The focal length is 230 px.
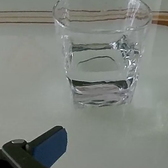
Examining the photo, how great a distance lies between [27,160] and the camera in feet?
0.28

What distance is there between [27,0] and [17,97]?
251mm

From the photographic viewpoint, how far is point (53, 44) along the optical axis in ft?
0.98

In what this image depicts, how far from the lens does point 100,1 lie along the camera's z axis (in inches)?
8.34

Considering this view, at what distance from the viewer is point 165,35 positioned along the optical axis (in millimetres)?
317

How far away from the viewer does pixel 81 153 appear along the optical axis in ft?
0.59

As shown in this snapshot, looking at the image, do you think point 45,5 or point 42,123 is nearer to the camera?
point 42,123

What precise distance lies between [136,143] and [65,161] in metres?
0.06

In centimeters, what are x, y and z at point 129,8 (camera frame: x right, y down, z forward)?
(4.1, -7.2, 20.8)

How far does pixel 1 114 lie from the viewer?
21.1 cm

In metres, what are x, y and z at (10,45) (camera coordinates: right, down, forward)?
(-0.100, -0.049, 0.298)

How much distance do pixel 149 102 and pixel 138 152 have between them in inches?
2.31

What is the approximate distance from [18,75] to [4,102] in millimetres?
40

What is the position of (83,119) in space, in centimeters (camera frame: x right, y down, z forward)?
(-0.1, 3.2, 20.7)

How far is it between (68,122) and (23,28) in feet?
0.61

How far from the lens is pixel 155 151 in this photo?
0.585 feet

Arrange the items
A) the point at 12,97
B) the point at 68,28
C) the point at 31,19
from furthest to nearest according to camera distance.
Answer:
1. the point at 31,19
2. the point at 12,97
3. the point at 68,28

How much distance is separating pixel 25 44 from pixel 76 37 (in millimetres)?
152

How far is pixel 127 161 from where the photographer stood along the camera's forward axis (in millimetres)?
173

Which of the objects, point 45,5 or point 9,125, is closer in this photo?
point 9,125

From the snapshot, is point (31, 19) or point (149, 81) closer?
point (149, 81)

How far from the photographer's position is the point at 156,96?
0.23 meters

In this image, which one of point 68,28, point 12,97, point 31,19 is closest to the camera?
point 68,28
